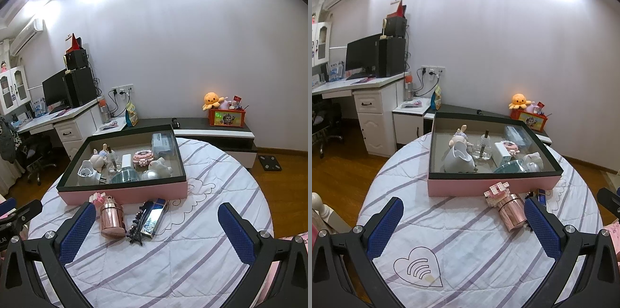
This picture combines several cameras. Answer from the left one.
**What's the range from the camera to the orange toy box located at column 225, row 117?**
That's 114.4 cm.

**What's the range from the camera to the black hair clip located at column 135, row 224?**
That's 24.3 cm.

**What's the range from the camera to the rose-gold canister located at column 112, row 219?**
That's 21.4 cm.

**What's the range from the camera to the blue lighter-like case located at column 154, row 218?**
That's 23.6 cm.

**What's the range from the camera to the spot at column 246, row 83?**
That's 108.8 cm.

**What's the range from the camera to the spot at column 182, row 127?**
That's 124.4 cm.

